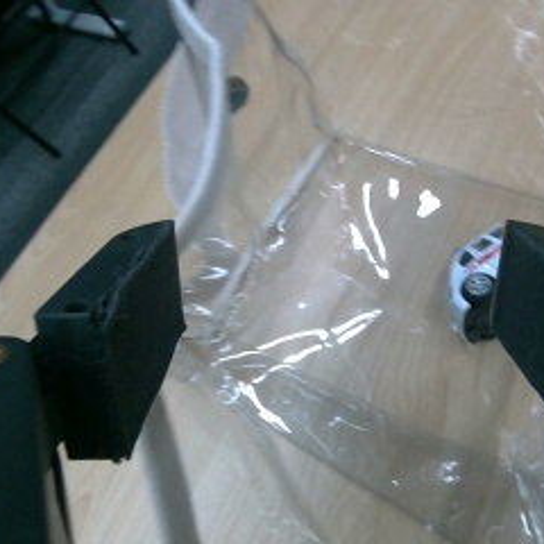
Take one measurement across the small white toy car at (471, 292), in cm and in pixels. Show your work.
Physical size ≈ 5.3 cm
Opposite edges: (467, 338), (477, 239)
Size in pixels = sqrt((477 - 467)^2 + (338 - 239)^2) = 100 px
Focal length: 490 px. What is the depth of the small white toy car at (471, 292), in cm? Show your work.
Depth = focal length * physical size / size in pixels = 490 * 5.3 / 100 = 26.0 cm
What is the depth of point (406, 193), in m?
0.327
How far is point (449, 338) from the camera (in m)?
0.280
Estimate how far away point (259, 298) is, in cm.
32.3
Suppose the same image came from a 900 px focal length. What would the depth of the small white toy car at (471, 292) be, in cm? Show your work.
Depth = focal length * physical size / size in pixels = 900 * 5.3 / 100 = 47.7 cm
